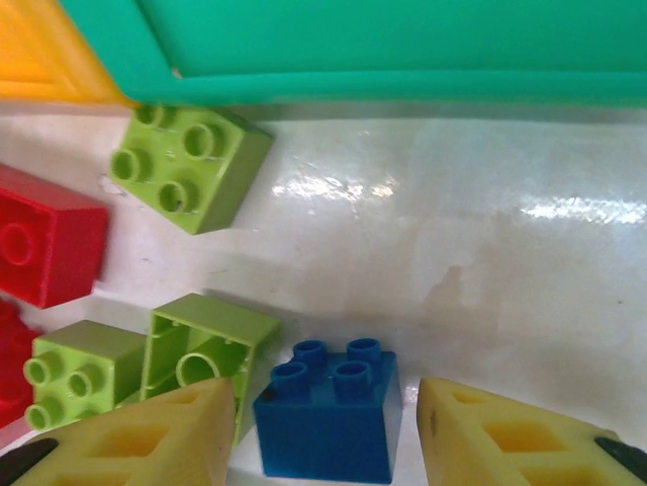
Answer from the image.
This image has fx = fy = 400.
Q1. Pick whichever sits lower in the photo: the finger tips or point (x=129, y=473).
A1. point (x=129, y=473)

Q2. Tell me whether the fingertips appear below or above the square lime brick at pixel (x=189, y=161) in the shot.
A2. below

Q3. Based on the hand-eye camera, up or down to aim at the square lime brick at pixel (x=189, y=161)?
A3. up

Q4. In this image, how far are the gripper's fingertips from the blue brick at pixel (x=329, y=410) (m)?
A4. 0.004 meters

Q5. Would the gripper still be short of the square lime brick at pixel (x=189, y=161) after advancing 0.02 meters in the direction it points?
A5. yes

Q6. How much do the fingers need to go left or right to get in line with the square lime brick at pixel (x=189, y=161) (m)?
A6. 0.035 meters to the left

